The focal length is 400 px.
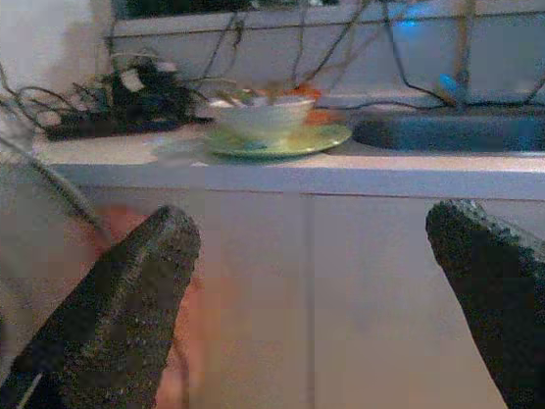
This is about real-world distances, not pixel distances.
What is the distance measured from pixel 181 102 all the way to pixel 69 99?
0.821 feet

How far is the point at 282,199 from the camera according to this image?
53.4 centimetres

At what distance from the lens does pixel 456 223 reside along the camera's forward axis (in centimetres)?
9.2

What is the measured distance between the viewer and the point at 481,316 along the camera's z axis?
3.19 inches

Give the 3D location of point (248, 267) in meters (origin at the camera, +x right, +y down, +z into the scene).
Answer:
(-0.035, 0.093, 0.590)

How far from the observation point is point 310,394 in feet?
2.184

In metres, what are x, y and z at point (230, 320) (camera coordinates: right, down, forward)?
(-0.066, 0.185, 0.639)

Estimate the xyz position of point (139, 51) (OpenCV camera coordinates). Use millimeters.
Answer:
(-343, -395, 1031)

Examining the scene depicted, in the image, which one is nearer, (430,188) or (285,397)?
(430,188)

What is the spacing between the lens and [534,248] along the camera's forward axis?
7.2 centimetres

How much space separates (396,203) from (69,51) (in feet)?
2.717

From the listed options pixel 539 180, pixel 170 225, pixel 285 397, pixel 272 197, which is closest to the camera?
pixel 170 225

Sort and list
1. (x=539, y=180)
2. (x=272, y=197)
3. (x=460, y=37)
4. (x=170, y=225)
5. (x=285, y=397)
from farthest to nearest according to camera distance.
(x=460, y=37)
(x=285, y=397)
(x=272, y=197)
(x=539, y=180)
(x=170, y=225)

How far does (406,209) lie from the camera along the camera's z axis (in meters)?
0.494

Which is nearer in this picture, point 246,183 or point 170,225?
point 170,225

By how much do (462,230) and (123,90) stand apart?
3.148 feet

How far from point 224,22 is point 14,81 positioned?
18.24 inches

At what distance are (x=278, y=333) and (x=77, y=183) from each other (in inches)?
14.91

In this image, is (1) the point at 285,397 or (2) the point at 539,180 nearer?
(2) the point at 539,180

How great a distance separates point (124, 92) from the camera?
926 mm

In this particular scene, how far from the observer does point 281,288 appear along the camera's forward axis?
591 millimetres

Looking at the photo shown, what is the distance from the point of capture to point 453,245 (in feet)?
0.308

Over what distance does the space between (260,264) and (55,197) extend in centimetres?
28.3
